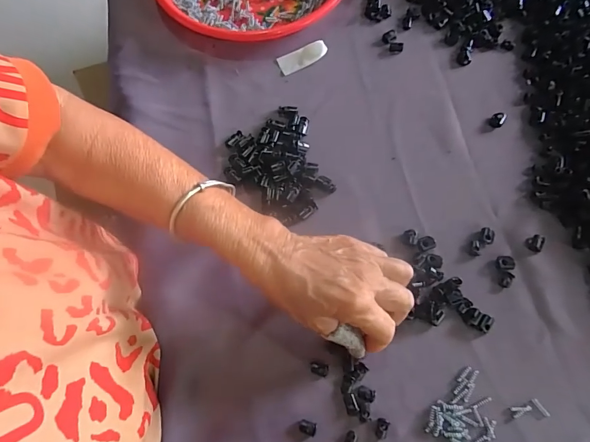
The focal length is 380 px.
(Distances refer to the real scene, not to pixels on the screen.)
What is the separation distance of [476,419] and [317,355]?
0.135 m

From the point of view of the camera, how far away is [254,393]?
1.020ft

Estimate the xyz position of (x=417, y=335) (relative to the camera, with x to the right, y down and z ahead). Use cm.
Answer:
(10.5, 9.9, 32.4)

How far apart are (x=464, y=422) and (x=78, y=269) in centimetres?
30.9

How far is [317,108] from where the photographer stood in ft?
1.333

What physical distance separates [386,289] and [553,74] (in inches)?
12.33

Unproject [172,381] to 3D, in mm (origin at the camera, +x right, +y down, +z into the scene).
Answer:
(-102, 134, 315)

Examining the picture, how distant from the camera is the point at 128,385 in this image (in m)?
0.272

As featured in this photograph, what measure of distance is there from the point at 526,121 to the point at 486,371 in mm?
257

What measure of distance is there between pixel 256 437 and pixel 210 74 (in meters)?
0.368

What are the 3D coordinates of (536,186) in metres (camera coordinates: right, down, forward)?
(0.234, -0.033, 0.366)

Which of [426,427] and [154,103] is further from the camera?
[154,103]

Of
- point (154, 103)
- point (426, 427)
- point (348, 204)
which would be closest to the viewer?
point (426, 427)

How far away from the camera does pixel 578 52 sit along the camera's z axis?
0.395 m

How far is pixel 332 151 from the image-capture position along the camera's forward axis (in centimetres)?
38.6

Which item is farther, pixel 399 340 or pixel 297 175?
pixel 297 175

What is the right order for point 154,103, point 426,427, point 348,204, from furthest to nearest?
point 154,103 > point 348,204 > point 426,427

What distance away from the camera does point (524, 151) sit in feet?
1.258

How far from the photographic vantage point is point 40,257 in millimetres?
229

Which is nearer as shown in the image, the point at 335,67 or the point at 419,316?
the point at 419,316

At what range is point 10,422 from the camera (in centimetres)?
18.4

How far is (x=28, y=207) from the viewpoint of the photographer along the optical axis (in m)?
0.249

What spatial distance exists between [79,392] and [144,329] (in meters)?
0.087
